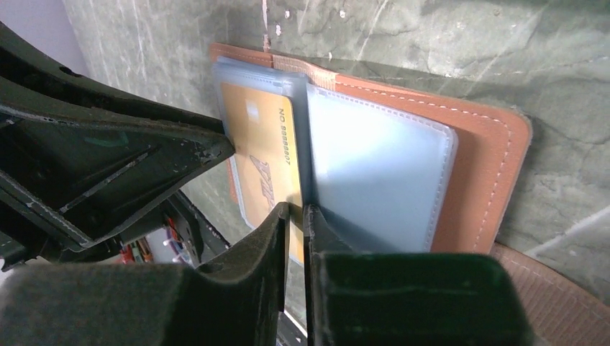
What is the depth value of the spot at pixel (545, 147), in cm? Answer: From where the picture was taken, the spot at pixel (545, 147) is about 7.4 centimeters away.
What is the depth value of the spot at pixel (126, 26), in cm? Answer: From where the picture was taken, the spot at pixel (126, 26) is about 27.5 centimeters away.
What is the depth value of the spot at pixel (375, 148), in cm? Answer: From where the picture was taken, the spot at pixel (375, 148) is about 10.1 centimeters away.
